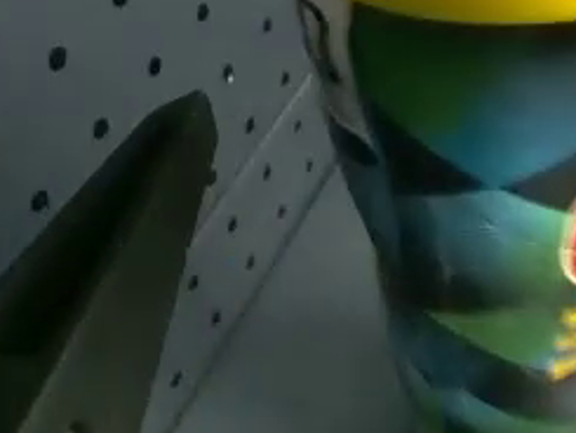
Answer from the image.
**Question:** Estimate how far pixel (370, 24) lies from pixel (168, 20) in the physical scene.
**Answer:** 14.2 cm

**Question:** How much distance separates the camera from pixel (370, 24)?
**Answer:** 9.0 cm

**Question:** Which of pixel (299, 302) and pixel (184, 52) is at the front, depth-wise?
**Answer:** pixel (184, 52)

**Question:** If I'm looking through this camera, how far away is pixel (168, 20)?
**Answer:** 22.1 cm

**Question:** how far pixel (184, 52) from pixel (532, 175)
**Answer:** 15.2 cm

**Question:** What distance is pixel (203, 45) from the camera at?
**Answer:** 23.6 cm

